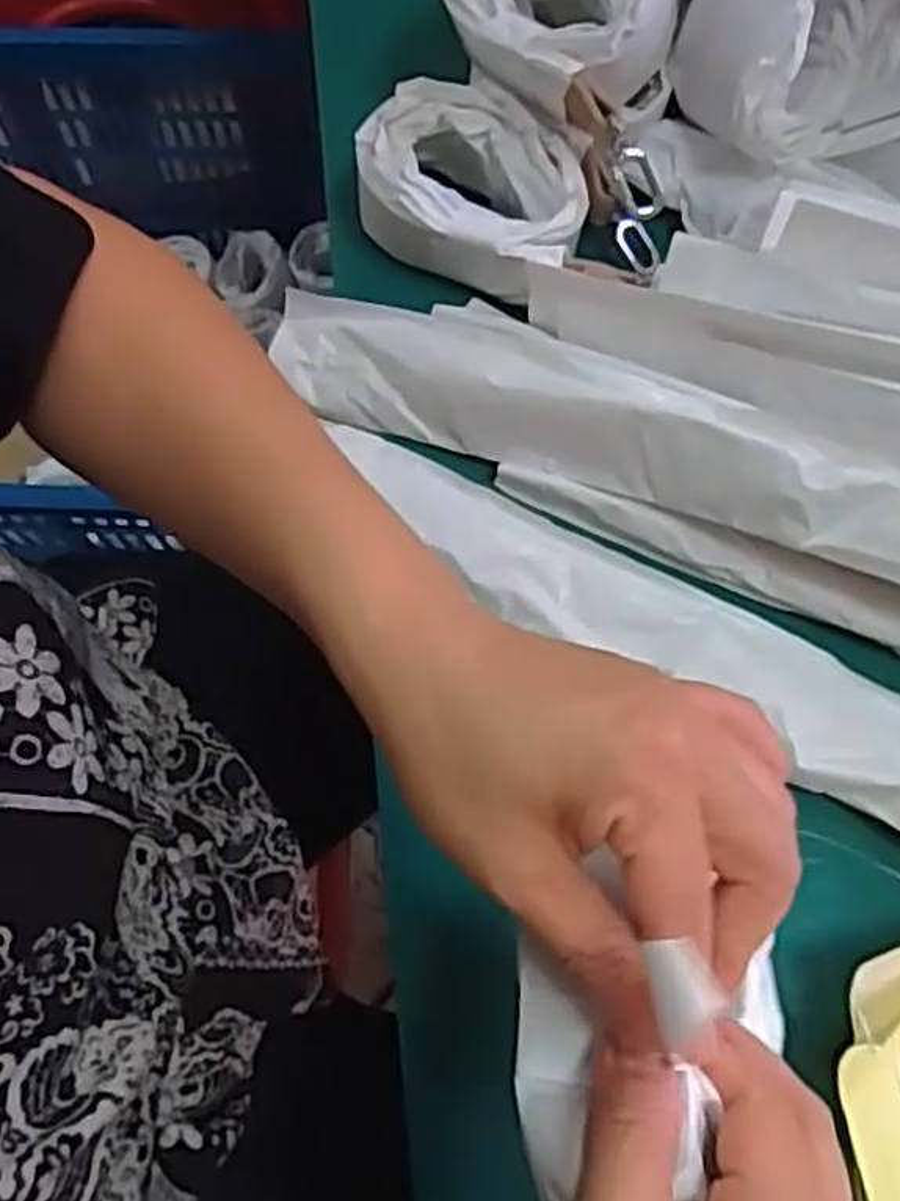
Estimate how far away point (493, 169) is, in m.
0.434
